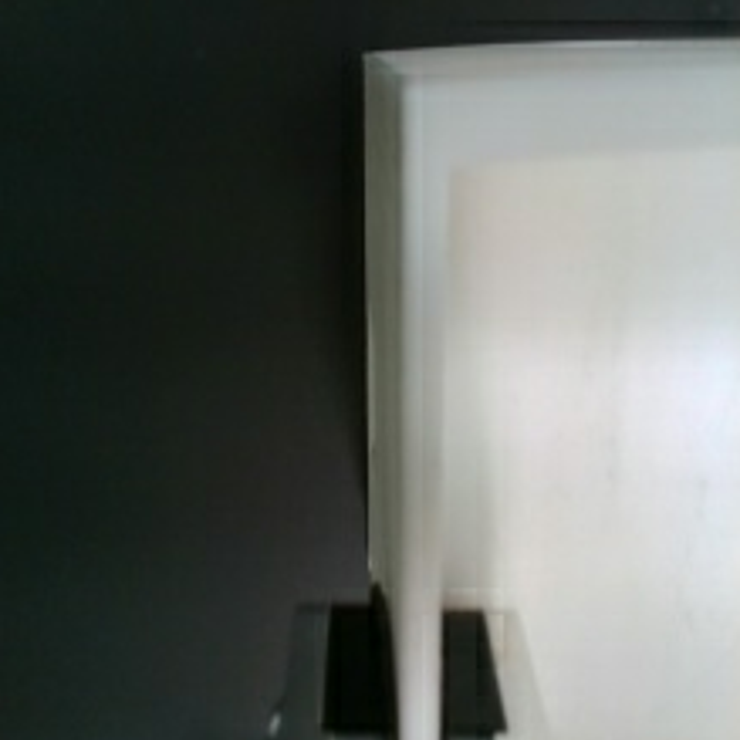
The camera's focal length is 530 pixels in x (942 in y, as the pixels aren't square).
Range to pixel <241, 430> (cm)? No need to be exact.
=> About 18 cm.
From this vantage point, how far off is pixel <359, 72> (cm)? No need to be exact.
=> Pixel <359, 72> sits about 16 cm away.
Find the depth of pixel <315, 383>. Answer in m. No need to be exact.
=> The depth is 0.18 m.
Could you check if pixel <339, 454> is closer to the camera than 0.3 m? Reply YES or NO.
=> YES
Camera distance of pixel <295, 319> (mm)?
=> It's about 172 mm away.
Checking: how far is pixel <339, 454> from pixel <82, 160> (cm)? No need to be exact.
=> I'd say 9 cm.
